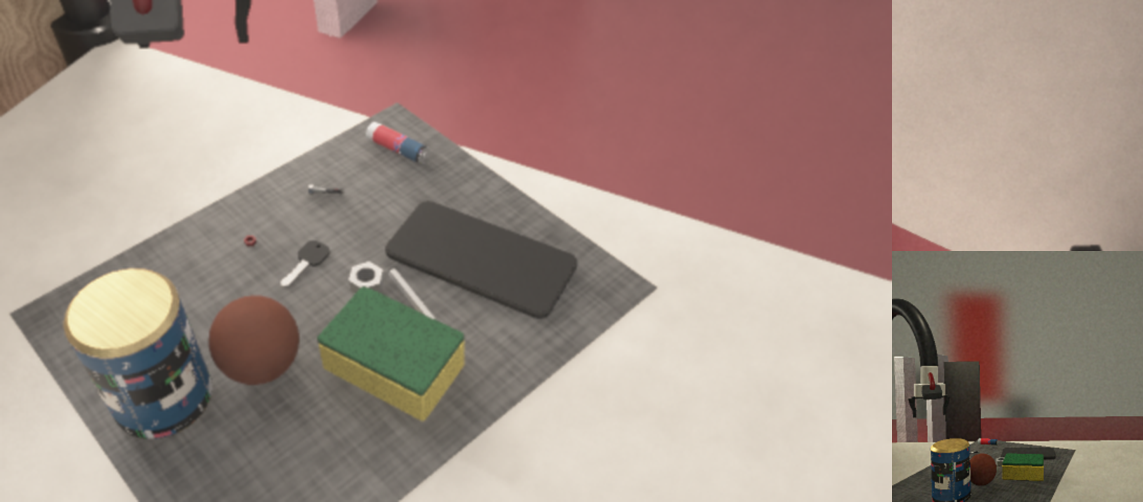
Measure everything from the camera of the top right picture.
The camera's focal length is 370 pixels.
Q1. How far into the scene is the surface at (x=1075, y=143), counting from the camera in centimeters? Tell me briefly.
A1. I'd estimate 21.6 cm.

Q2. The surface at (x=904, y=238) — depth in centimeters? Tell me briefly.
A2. Around 130.5 cm.

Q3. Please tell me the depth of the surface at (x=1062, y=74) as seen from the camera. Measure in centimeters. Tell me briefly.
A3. 19.6 cm from the camera.

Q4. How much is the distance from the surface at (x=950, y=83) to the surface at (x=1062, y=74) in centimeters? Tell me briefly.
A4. About 6.0 cm apart.

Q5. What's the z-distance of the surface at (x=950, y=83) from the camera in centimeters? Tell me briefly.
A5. The depth is 19.0 cm.

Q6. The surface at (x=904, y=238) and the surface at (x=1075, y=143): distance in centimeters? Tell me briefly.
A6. Roughly 125.7 cm.

